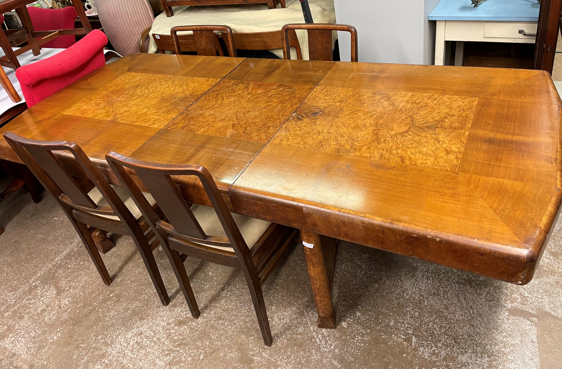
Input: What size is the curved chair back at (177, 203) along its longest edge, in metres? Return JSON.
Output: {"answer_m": 0.567}
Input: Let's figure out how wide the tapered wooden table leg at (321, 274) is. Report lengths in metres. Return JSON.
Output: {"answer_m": 0.086}
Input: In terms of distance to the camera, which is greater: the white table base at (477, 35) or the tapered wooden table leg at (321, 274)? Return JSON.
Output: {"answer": "white table base"}
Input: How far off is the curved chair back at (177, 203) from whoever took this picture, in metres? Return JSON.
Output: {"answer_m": 1.795}
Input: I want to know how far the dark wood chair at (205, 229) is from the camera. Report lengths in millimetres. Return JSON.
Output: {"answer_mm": 2087}
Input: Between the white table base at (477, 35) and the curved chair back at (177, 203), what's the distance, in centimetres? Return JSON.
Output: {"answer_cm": 180.9}
